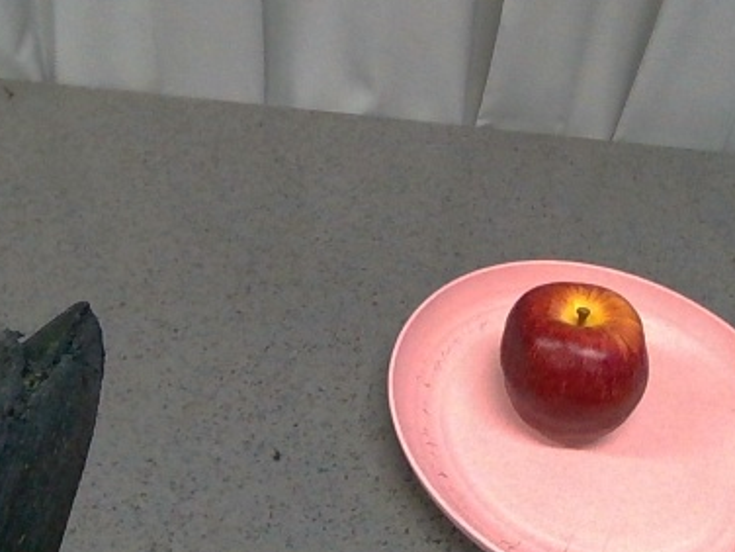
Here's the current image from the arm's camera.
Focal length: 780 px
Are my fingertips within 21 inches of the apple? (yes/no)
yes

